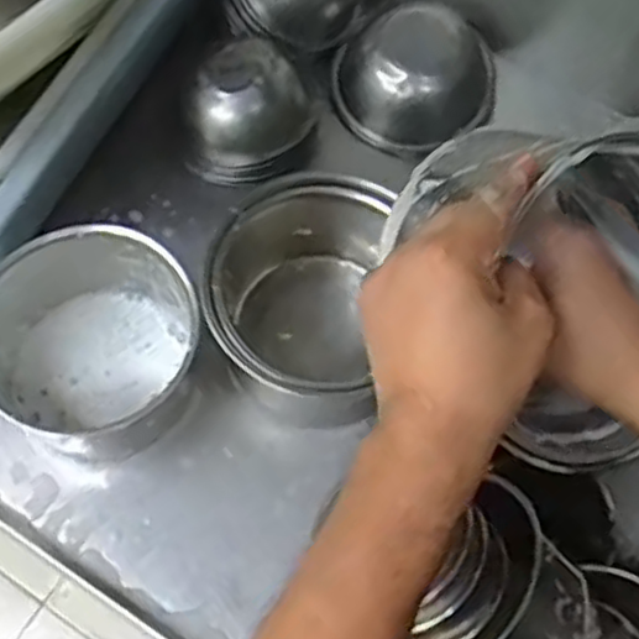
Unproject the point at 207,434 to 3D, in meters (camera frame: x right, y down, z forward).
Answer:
(-0.099, 0.101, 0.763)

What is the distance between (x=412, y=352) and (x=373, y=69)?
53.8 cm

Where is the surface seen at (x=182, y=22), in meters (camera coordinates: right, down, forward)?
(-0.142, -0.307, 0.876)

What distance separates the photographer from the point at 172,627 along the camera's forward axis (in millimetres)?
691

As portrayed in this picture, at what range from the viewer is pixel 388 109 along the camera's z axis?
0.875 metres

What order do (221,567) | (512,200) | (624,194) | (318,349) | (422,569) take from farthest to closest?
(318,349)
(221,567)
(624,194)
(512,200)
(422,569)

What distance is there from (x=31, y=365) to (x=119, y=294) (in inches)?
3.92

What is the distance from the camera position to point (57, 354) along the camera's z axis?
77.4 cm

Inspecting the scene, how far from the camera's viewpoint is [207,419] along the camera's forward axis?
0.769 m

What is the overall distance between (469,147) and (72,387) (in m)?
0.434

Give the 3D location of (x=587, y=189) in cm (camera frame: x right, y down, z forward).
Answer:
(17.8, -8.6, 57.2)

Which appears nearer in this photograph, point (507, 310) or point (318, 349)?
point (507, 310)

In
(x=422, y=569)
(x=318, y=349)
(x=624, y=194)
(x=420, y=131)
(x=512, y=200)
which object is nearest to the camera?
(x=422, y=569)

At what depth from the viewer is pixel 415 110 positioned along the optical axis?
2.868 feet

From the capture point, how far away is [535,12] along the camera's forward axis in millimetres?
922

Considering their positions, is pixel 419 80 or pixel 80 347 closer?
pixel 80 347

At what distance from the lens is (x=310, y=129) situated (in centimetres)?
88.3

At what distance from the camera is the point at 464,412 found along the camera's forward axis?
39.1cm

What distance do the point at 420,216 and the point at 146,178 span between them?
1.691ft

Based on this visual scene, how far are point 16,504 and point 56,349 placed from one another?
0.139 metres

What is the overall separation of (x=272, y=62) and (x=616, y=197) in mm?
395

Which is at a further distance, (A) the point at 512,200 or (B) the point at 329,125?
(B) the point at 329,125

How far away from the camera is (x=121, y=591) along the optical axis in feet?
2.298
